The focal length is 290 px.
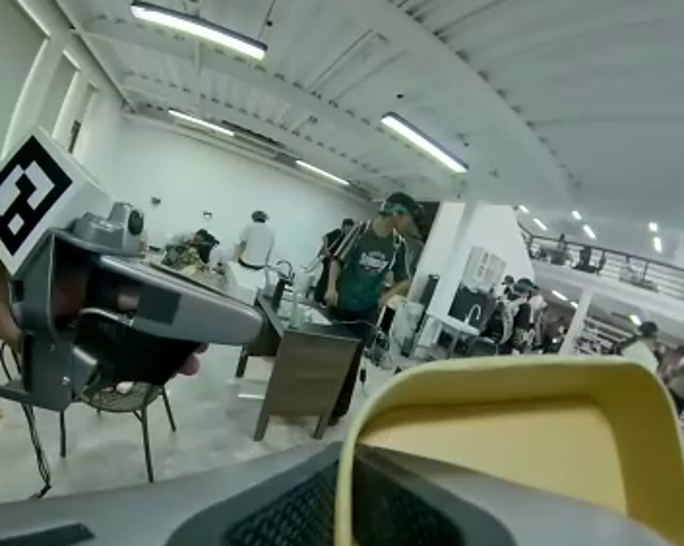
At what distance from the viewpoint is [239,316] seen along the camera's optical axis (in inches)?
6.52

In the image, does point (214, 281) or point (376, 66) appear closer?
point (376, 66)

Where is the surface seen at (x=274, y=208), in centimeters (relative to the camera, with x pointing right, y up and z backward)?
(-136.6, 132.2, -581.7)

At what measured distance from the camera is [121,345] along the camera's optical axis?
0.155 m

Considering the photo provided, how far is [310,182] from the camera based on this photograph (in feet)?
19.393

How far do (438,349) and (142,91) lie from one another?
5.912m

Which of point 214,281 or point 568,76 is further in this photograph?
point 214,281

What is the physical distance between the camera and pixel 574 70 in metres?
1.381

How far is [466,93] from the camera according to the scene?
6.764 ft

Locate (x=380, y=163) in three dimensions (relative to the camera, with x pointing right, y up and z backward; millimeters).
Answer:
(643, 1858, -4811)

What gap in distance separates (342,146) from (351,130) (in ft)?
3.735

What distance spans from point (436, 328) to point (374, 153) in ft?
9.314

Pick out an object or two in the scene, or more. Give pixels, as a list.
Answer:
- container [543, 438]

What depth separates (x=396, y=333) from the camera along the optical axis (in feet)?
13.652

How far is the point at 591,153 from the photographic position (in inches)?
81.25

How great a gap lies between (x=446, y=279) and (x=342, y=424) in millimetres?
2766

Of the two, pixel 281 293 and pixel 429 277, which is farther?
pixel 429 277

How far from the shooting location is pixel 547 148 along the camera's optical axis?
2.376 meters
